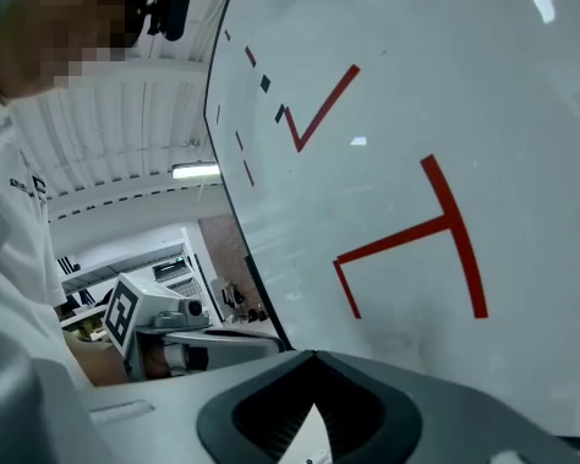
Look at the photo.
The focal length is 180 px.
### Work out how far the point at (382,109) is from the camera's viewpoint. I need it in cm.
Around 12.2 cm.

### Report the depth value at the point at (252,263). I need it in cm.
Looks like 53.9 cm.

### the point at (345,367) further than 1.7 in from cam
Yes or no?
Yes.

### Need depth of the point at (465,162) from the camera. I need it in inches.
Looks like 3.2 in.

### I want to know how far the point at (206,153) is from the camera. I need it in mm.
It's roughly 2304 mm from the lens.

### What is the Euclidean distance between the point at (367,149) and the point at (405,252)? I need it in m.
Close to 0.093 m.

